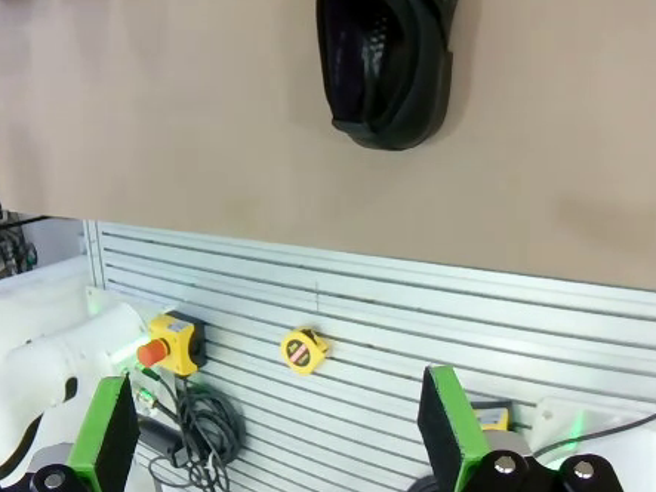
In the real scene, the surface at column 234, row 178 and the loose shoe at pixel column 390, row 5 are separated by 27.0 cm, point to point.
The surface at column 203, row 381 and the surface at column 71, row 239 sit about 189.8 cm from each other.
The surface at column 382, row 288 and the surface at column 387, row 165 sit about 22.7 cm from each other.
Between the surface at column 310, row 168 and the surface at column 144, row 357, the distance is 45.4 cm.
